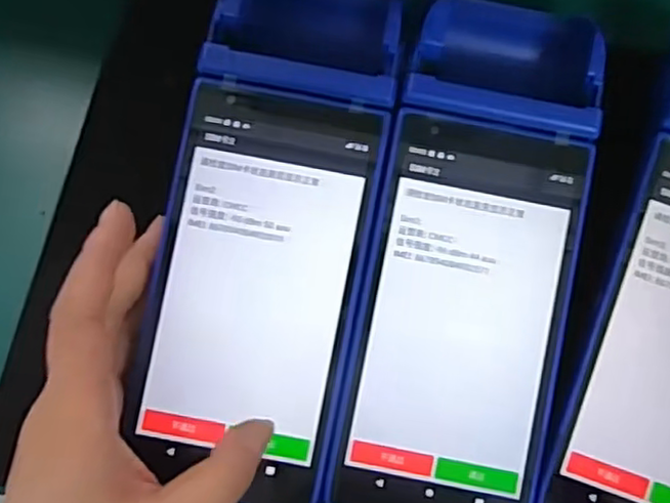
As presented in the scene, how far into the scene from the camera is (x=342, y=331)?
10.59 inches

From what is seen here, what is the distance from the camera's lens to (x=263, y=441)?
257mm

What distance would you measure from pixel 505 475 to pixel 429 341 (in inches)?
2.30

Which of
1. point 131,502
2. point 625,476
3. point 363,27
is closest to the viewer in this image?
point 131,502

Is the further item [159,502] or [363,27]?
[363,27]

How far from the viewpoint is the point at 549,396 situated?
10.44 inches

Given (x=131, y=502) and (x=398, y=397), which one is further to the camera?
(x=398, y=397)

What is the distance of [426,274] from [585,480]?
0.330ft

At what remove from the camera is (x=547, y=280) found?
0.27m

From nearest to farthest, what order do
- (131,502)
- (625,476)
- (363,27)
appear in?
(131,502) < (625,476) < (363,27)

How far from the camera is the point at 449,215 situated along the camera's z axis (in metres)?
0.27

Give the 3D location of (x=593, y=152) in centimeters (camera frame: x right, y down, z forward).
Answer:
(10.2, -3.9, 26.6)

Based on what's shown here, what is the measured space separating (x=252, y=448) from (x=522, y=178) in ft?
0.48

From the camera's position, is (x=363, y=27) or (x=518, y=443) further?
(x=363, y=27)

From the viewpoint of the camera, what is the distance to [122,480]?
229 millimetres

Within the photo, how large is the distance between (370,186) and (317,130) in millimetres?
31

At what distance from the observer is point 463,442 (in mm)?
267

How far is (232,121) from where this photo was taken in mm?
274

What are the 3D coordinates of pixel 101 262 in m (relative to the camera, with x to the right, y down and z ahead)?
(-0.078, 0.004, 0.237)

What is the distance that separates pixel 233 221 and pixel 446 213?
0.276 feet

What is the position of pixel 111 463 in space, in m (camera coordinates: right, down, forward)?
(-0.072, 0.069, 0.229)

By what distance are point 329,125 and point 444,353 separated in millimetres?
101

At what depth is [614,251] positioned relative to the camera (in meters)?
0.27
